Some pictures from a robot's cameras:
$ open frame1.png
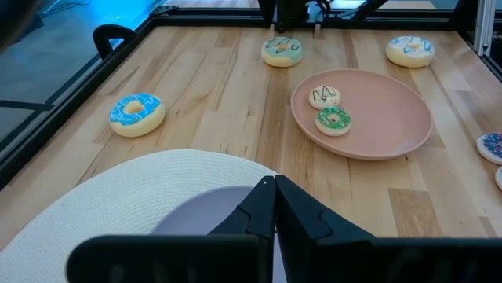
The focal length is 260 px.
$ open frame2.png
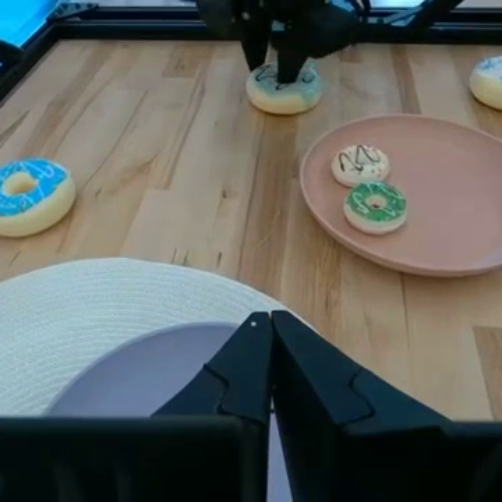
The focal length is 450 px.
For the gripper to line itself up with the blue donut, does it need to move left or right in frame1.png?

left

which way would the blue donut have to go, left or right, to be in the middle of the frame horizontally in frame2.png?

right

